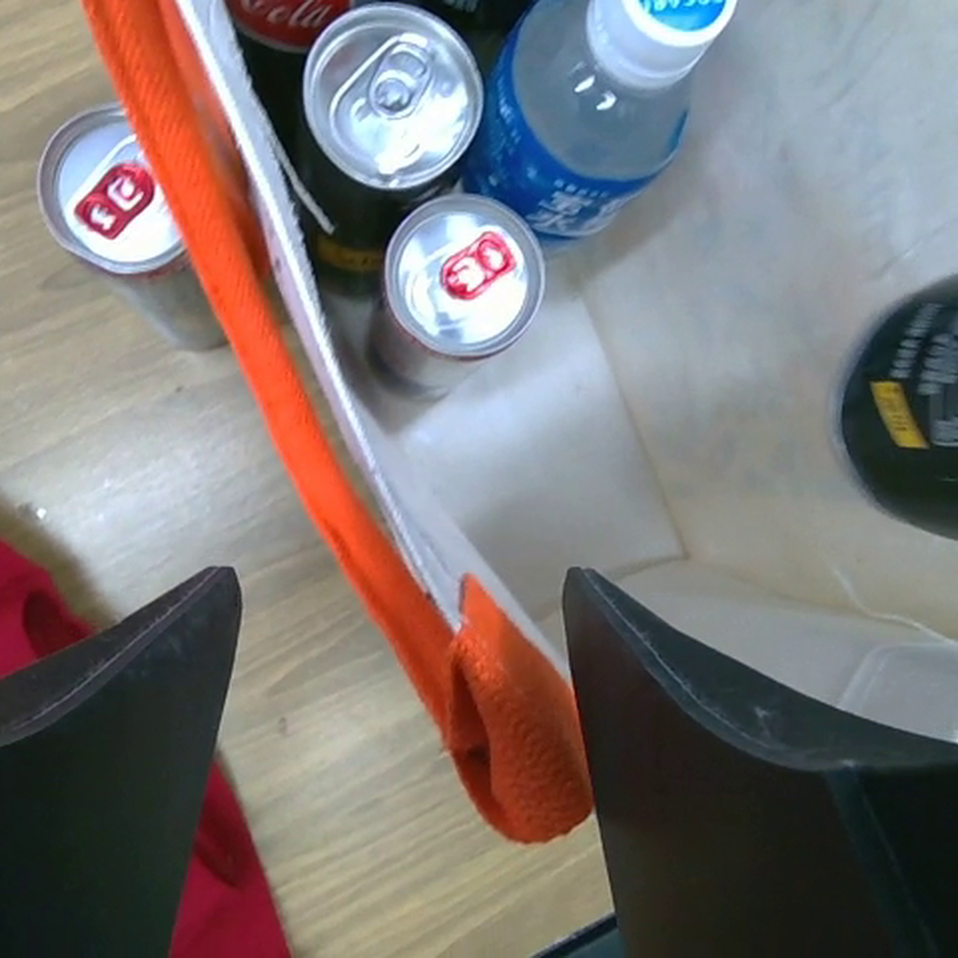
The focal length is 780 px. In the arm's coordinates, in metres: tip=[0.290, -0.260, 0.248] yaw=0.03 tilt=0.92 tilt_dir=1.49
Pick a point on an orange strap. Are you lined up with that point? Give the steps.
Orange strap: pixel (499, 703)
Where the gripper would land if it went straight down: (347, 545)
Offset right in the image ≈ 0.014 m
Offset up in the image ≈ -0.017 m
Image right, in the arm's axes = (cos(yaw), sin(yaw)) = (cos(0.03), sin(0.03)) = (1.000, 0.030)
Image up, in the arm's axes = (-sin(yaw), cos(yaw)) = (-0.030, 1.000)
Move = offset right × image right + offset up × image up = 0.014 × (1.000, 0.030) + (-0.017) × (-0.030, 1.000) = (0.015, -0.017) m
New position = tip + move = (0.290, -0.260) + (0.015, -0.017) = (0.305, -0.277) m
Distance to move = √(0.015² + (-0.017)²) = 0.023 m
Lined up (within 0.02 m)? 0.023 ≥ 0.02, so no
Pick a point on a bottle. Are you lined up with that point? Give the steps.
Bottle: pixel (593, 74)
Where the gripper would land if it went straight down: (347, 545)
Offset right in the image ≈ 0.056 m
Offset up in the image ≈ 0.129 m
Image right, in the arm's axes = (cos(yaw), sin(yaw)) = (cos(0.03), sin(0.03)) = (1.000, 0.030)
Image up, in the arm's axes = (-sin(yaw), cos(yaw)) = (-0.030, 1.000)
Move = offset right × image right + offset up × image up = 0.056 × (1.000, 0.030) + 0.129 × (-0.030, 1.000) = (0.052, 0.131) m
New position = tip + move = (0.290, -0.260) + (0.052, 0.131) = (0.342, -0.129) m
Distance to move = √(0.052² + 0.131²) = 0.141 m
Lined up (within 0.02 m)? 0.141 ≥ 0.02, so no
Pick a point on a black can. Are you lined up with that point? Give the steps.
Black can: pixel (953, 400)
Where the gripper would land if it went straight down: (347, 545)
Offset right in the image ≈ 0.093 m
Offset up in the image ≈ 0.033 m
Image right, in the arm's axes = (cos(yaw), sin(yaw)) = (cos(0.03), sin(0.03)) = (1.000, 0.030)
Image up, in the arm's axes = (-sin(yaw), cos(yaw)) = (-0.030, 1.000)
Move = offset right × image right + offset up × image up = 0.093 × (1.000, 0.030) + 0.033 × (-0.030, 1.000) = (0.092, 0.036) m
New position = tip + move = (0.290, -0.260) + (0.092, 0.036) = (0.382, -0.224) m
Distance to move = √(0.092² + 0.036²) = 0.099 m
Lined up (within 0.02 m)? 0.099 ≥ 0.02, so no
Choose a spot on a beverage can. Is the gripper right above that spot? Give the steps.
Beverage can: pixel (464, 278)
Where the gripper would land if it went straight down: (347, 545)
Offset right in the image ≈ 0.031 m
Offset up in the image ≈ 0.089 m
Image right, in the arm's axes = (cos(yaw), sin(yaw)) = (cos(0.03), sin(0.03)) = (1.000, 0.030)
Image up, in the arm's axes = (-sin(yaw), cos(yaw)) = (-0.030, 1.000)
Move = offset right × image right + offset up × image up = 0.031 × (1.000, 0.030) + 0.089 × (-0.030, 1.000) = (0.028, 0.090) m
New position = tip + move = (0.290, -0.260) + (0.028, 0.090) = (0.318, -0.170) m
Distance to move = √(0.028² + 0.090²) = 0.094 m
Lined up (within 0.02 m)? 0.094 ≥ 0.02, so no
